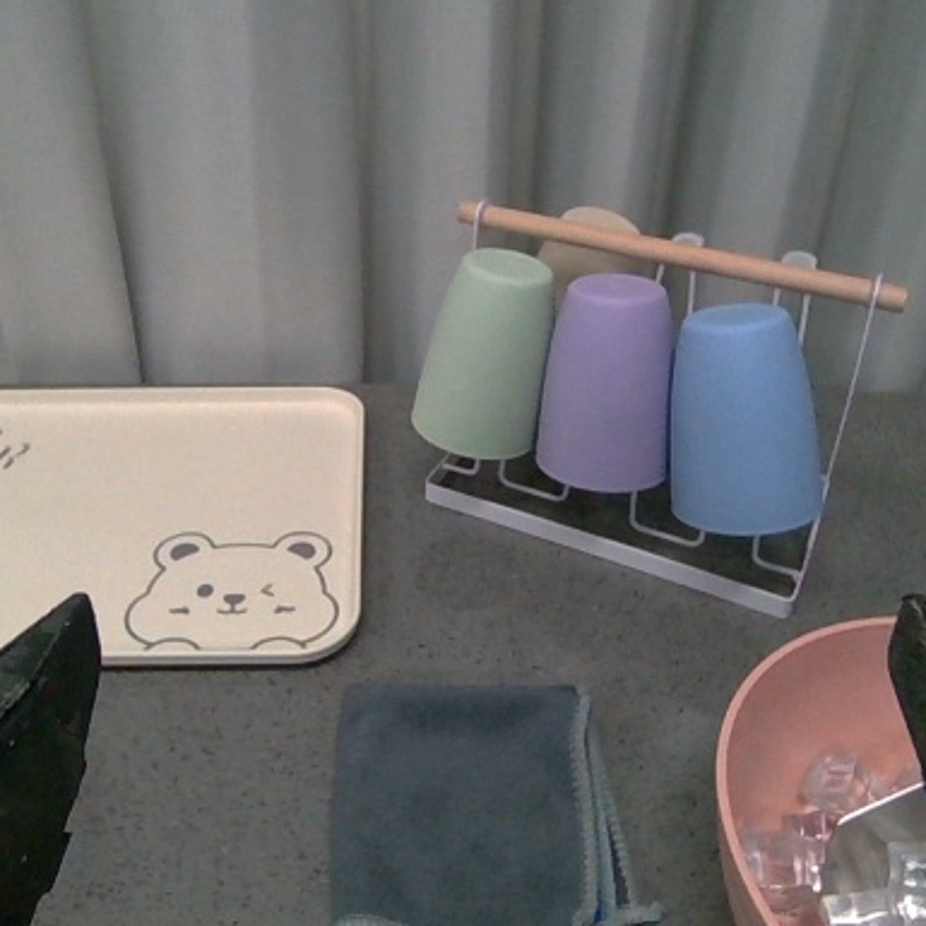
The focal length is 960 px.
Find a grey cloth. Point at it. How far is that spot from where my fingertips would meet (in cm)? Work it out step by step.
Where the fingertips would meet: at (472, 619), depth ≈ 10.0 cm
Grey cloth: at (479, 847), depth ≈ 40.0 cm
Ahead = object depth − fingertip depth = 40.0 − 10.0 = 30.0 cm
Right of the fingertips ≈ 2.7 cm
Down from the fingertips ≈ 16.4 cm
Distance = √(ahead² + right² + down²) = √(30.0² + 2.7² + 16.4²) = 34.3 cm
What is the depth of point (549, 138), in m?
0.703
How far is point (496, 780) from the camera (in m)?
0.427
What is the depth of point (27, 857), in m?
0.084
